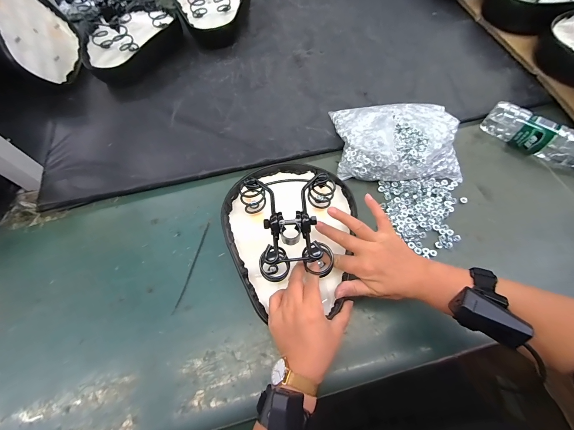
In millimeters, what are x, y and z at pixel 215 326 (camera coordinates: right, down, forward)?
(-117, 183, 428)

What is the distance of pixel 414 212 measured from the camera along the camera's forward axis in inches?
19.69

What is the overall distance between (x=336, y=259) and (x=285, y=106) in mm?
412

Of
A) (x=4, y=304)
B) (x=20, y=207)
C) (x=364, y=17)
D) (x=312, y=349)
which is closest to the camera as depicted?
(x=312, y=349)

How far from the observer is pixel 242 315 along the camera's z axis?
0.431m

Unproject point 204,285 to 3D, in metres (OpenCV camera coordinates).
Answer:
(-0.145, 0.124, 0.461)

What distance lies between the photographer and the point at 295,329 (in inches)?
12.93

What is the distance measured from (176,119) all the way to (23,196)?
0.353 m

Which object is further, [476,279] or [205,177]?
[205,177]

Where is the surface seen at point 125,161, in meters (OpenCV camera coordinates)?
(-0.338, -0.112, 0.550)

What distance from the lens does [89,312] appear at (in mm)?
436

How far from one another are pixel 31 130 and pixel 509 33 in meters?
1.188

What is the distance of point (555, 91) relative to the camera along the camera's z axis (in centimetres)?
59.5

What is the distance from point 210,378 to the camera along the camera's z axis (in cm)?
39.4

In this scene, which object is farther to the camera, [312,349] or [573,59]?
[573,59]

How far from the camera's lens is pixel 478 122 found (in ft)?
1.924

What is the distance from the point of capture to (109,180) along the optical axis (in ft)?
1.735

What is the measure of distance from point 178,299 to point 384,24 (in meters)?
0.894

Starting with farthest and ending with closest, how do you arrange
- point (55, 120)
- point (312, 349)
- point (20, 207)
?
point (55, 120) → point (20, 207) → point (312, 349)

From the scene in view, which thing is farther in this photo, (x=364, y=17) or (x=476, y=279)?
(x=364, y=17)

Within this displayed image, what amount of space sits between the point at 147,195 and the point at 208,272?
8.42 inches

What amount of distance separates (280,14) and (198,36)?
275mm

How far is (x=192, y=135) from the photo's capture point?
582 millimetres
